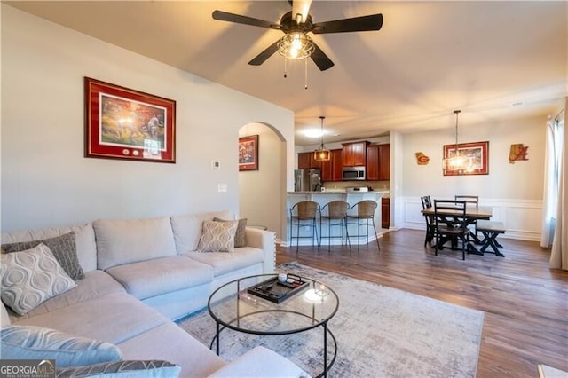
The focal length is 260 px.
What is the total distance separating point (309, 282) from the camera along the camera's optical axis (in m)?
2.20

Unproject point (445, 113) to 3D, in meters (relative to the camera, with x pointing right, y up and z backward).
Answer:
(3.17, 1.49, -5.06)

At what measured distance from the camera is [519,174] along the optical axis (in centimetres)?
571

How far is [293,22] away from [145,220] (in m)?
2.29

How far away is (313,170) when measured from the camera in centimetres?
836

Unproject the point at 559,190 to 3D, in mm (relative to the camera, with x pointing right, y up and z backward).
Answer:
(4194, -20, -3912)

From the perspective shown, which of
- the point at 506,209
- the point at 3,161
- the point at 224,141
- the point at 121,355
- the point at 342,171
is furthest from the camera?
the point at 342,171

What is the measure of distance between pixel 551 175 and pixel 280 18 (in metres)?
5.76

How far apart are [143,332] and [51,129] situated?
2101mm

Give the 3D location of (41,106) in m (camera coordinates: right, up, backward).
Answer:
(-2.14, 0.73, -2.27)

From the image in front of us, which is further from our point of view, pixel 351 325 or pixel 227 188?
pixel 227 188

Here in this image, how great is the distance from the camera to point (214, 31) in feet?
7.91

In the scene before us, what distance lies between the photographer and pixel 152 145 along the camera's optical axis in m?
3.01

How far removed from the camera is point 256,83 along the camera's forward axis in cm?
367

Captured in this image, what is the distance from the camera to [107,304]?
1618 millimetres

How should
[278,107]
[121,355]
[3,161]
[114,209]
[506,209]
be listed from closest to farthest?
[121,355] < [3,161] < [114,209] < [278,107] < [506,209]

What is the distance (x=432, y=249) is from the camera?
4.84 m

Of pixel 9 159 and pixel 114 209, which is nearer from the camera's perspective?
pixel 9 159

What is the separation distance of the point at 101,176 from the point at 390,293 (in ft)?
11.0

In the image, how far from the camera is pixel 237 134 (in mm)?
4012

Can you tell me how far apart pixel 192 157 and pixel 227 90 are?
1190 mm

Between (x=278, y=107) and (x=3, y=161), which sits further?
(x=278, y=107)

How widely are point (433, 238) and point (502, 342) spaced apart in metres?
3.94
